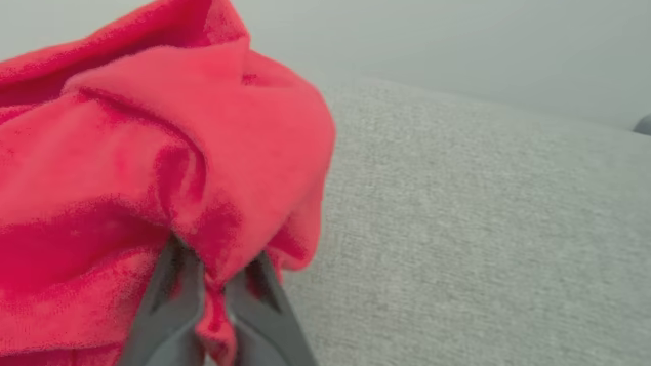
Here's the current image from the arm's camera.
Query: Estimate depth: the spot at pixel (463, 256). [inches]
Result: Depth: 8.2 inches.
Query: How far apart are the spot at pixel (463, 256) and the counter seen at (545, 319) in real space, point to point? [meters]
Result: They're about 0.035 meters apart.
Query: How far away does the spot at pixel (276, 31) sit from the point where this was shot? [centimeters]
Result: Roughly 65.7 centimeters.
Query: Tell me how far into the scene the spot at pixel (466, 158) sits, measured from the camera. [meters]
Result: Somewhere near 0.270 meters.
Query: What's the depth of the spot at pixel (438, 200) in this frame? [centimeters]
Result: Looks like 23.4 centimeters.
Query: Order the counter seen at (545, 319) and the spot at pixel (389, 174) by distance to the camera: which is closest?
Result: Going with the counter seen at (545, 319).
